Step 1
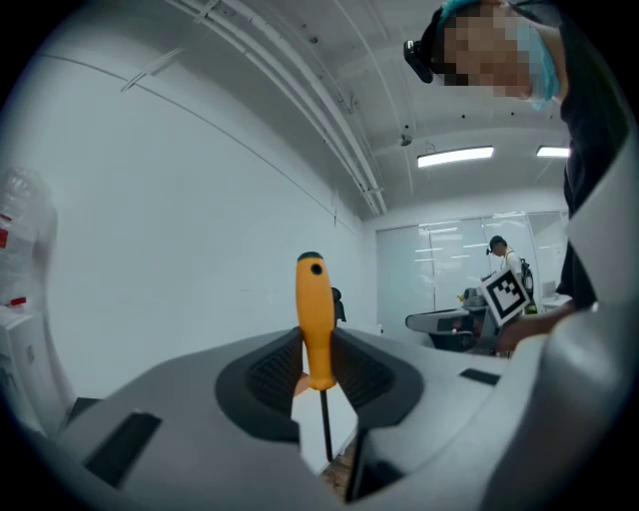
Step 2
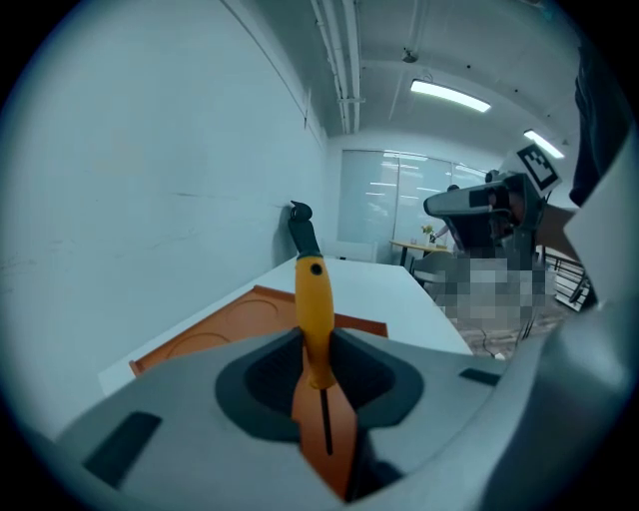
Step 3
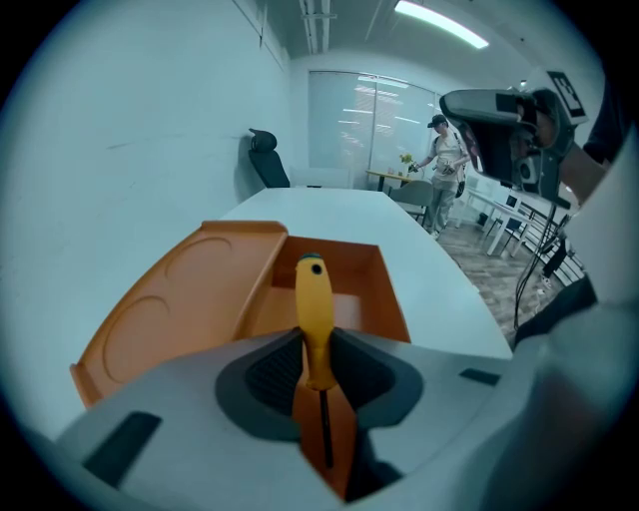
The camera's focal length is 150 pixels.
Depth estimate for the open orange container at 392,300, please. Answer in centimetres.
12.5cm
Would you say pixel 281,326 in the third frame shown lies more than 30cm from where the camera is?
no
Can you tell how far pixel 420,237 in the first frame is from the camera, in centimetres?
261.4cm
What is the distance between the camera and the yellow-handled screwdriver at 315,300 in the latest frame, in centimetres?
10.1cm
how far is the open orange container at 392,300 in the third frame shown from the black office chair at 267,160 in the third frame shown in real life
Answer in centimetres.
121.4cm
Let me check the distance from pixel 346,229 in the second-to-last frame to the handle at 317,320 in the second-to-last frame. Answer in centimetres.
282.8cm
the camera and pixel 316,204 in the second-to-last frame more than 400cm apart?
no
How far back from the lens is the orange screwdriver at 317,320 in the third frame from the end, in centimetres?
10.6cm
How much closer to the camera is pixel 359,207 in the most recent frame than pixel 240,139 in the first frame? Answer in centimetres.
46.3cm
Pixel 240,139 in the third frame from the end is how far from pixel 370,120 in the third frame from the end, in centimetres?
219.4cm
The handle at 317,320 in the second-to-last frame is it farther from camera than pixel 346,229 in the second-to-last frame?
no
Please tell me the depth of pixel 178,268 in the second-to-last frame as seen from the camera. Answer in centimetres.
42.5cm
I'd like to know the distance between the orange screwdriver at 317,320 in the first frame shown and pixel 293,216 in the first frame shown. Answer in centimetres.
138.6cm
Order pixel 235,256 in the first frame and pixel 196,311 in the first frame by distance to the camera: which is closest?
pixel 196,311 in the first frame
